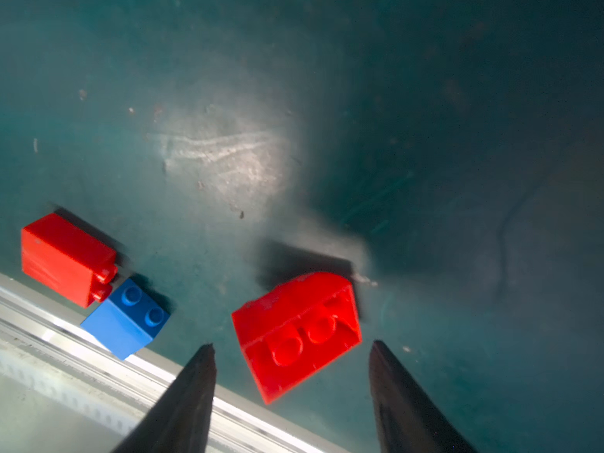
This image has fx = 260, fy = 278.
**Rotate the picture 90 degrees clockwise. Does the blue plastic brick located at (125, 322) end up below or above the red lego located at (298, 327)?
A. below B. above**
B. above

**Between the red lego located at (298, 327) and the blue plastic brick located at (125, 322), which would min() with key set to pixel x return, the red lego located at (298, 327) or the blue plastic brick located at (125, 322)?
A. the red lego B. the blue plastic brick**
B. the blue plastic brick

